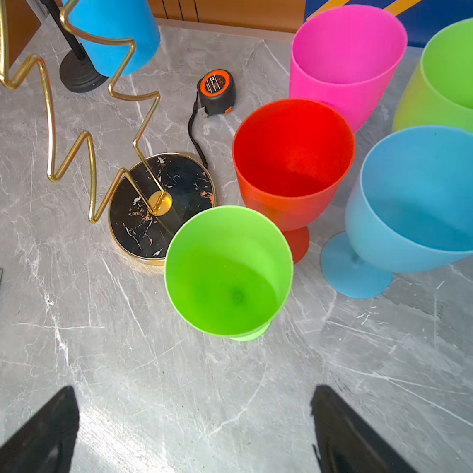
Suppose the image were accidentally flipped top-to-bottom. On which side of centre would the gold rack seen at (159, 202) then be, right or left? left
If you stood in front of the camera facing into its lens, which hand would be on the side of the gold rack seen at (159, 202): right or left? right
